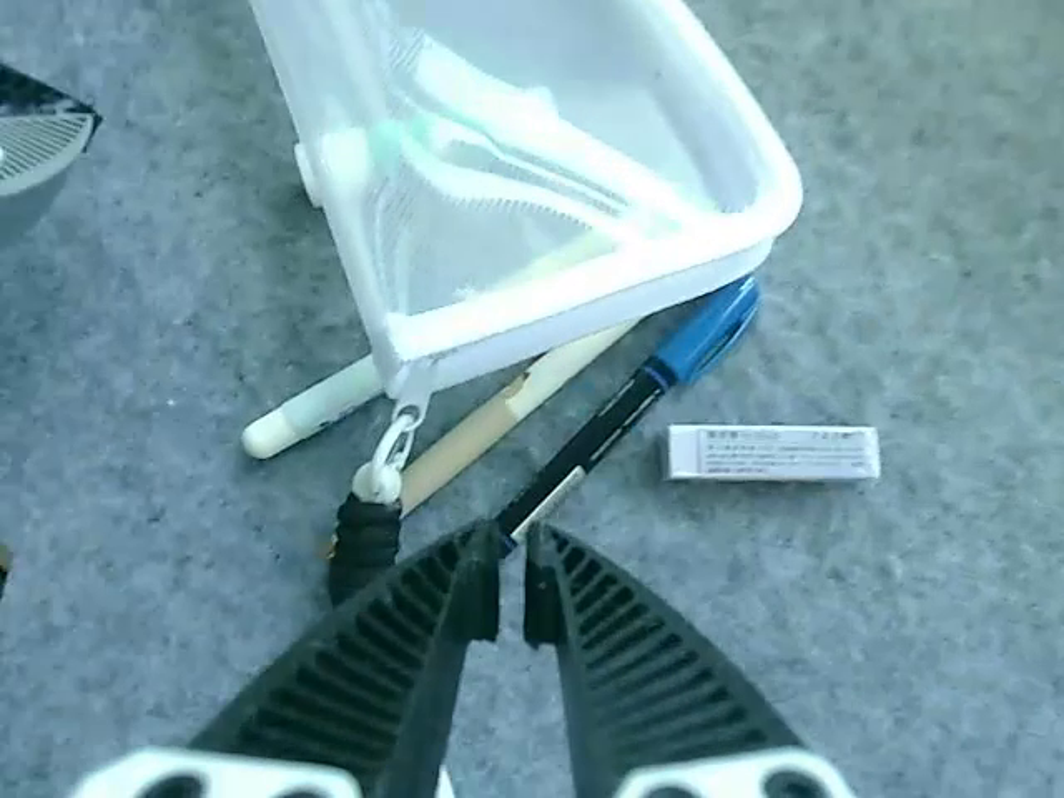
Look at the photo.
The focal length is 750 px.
Q1. What length does the small white rectangular eraser at (772, 454) have?
A1. 60 mm

Q2. teleop here, will the small white rectangular eraser at (772, 454) fit between the pads at 26 mm open?
A2. yes

Q3. Estimate the distance that separates the small white rectangular eraser at (772, 454) and the blue pen at (619, 414).
A3. 44 mm

Q4. how far is it the white plastic marker at (306, 414) to the cream-coloured stick at (482, 424)
A4. 50 mm

